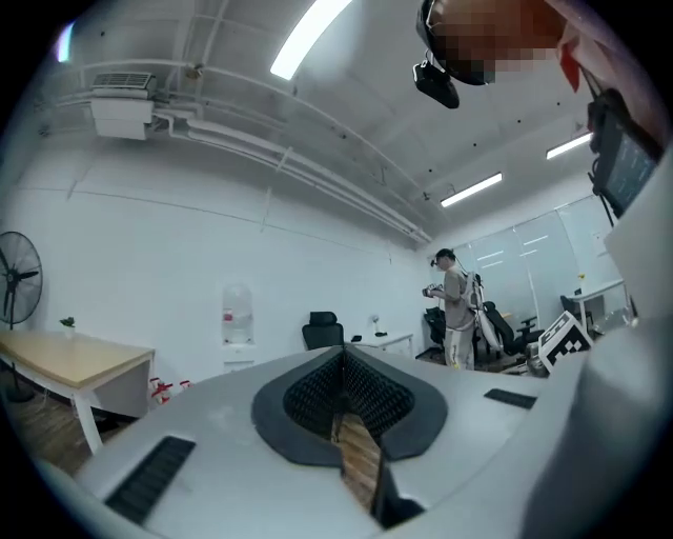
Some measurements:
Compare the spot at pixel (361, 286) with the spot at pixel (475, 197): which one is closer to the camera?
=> the spot at pixel (361, 286)
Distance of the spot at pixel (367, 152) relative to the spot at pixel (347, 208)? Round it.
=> 108 centimeters
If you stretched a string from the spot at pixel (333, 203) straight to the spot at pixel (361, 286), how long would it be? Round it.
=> 144 centimeters
